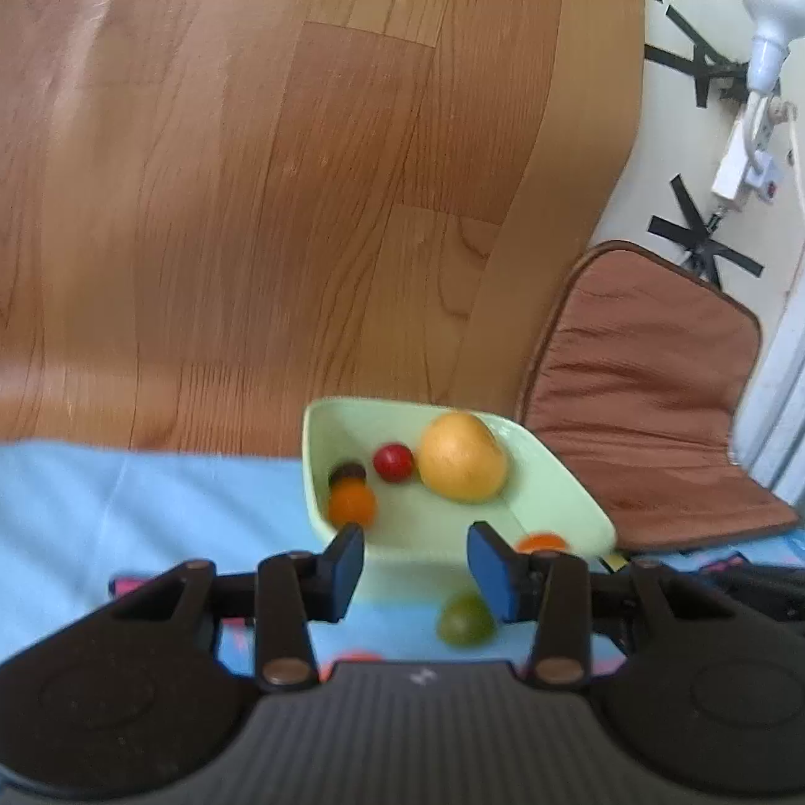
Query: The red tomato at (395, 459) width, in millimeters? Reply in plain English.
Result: The red tomato at (395, 459) measures 29 millimeters across.
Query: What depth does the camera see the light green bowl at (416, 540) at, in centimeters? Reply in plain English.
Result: In camera coordinates, the light green bowl at (416, 540) has a depth of 28.6 centimeters.
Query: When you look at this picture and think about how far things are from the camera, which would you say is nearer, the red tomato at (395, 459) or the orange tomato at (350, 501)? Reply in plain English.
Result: From the camera's viewpoint, the closer of the red tomato at (395, 459) and the orange tomato at (350, 501) is the orange tomato.
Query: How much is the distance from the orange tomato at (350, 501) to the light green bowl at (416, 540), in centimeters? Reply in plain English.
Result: Measured in 3D, the distance from the orange tomato at (350, 501) to the light green bowl at (416, 540) is 5.5 centimeters.
